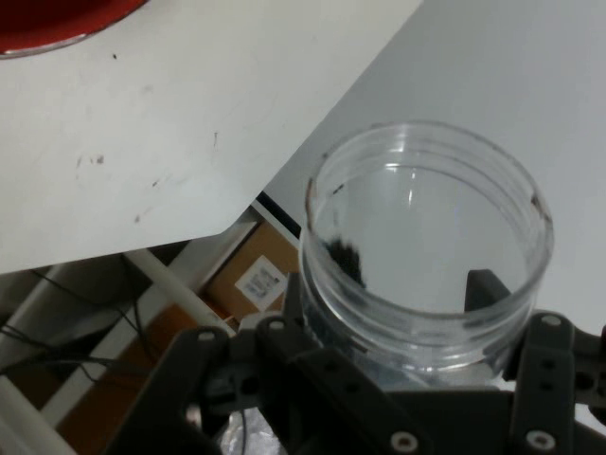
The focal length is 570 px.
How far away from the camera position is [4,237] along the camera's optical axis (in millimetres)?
363

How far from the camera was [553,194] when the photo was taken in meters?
0.96

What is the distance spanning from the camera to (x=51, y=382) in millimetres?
1432

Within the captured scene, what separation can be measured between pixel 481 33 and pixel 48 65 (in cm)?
82.1

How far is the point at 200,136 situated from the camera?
47.6 cm

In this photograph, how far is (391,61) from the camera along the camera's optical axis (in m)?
1.03

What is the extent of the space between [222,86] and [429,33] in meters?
0.65

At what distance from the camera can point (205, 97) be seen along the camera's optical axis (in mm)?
434

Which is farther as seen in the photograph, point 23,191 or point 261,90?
point 261,90

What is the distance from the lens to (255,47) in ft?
1.44

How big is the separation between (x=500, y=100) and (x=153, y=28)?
2.498ft

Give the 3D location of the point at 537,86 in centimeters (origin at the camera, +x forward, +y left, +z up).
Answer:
(93.0, -37.6, 22.5)

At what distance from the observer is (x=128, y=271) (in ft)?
3.89

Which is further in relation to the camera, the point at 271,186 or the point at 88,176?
the point at 271,186

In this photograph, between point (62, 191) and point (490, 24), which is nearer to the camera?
point (62, 191)

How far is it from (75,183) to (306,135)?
1.237 ft

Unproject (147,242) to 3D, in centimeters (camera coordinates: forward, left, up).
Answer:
(56.4, 15.3, -1.5)
